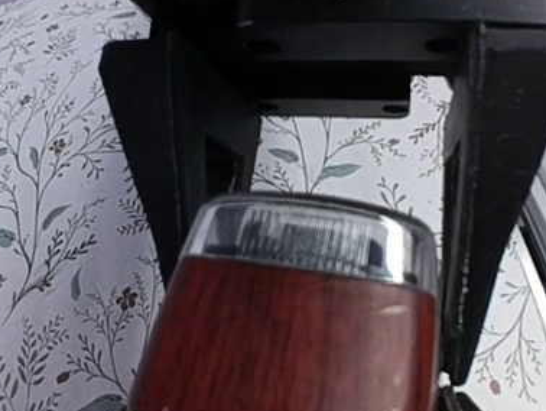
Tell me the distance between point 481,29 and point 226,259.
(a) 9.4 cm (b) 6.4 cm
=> b
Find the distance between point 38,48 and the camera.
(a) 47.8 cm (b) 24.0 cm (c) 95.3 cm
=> a
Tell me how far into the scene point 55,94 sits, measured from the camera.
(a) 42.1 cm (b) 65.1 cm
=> a
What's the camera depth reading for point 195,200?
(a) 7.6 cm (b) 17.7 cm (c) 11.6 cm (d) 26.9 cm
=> c
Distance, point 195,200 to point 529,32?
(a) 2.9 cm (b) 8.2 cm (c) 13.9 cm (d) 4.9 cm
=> b
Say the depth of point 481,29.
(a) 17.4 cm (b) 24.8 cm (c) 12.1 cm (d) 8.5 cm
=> d
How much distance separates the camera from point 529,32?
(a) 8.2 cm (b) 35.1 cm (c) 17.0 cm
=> a
